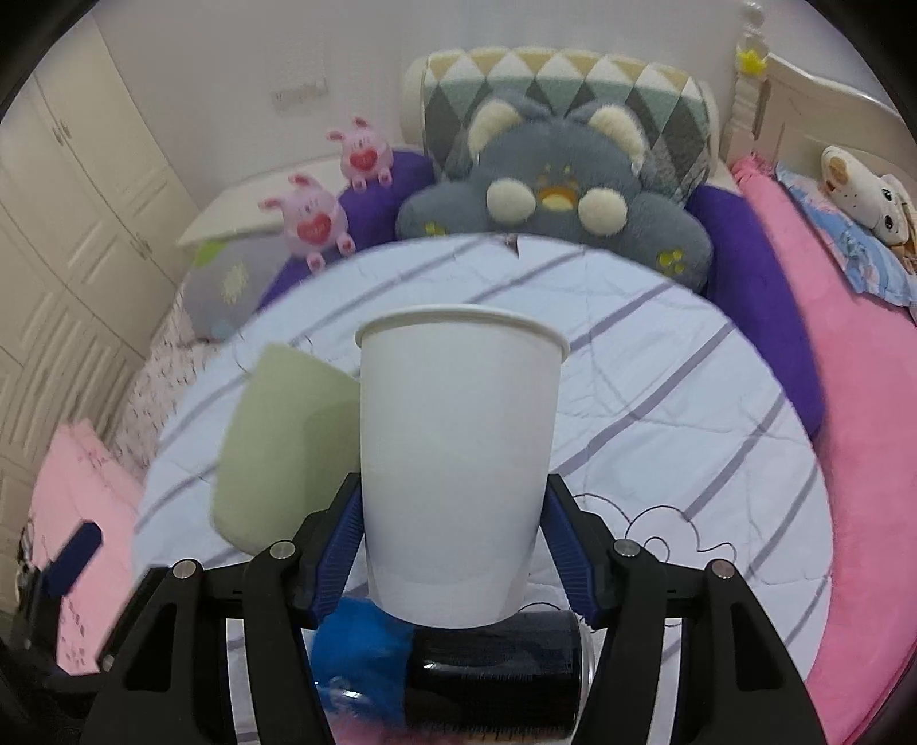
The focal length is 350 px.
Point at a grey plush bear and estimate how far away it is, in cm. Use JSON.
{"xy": [545, 174], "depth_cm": 55.2}
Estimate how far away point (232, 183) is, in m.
1.154
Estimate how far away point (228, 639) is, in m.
0.156
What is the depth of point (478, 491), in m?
0.085
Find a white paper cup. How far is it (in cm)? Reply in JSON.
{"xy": [459, 386], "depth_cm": 8.5}
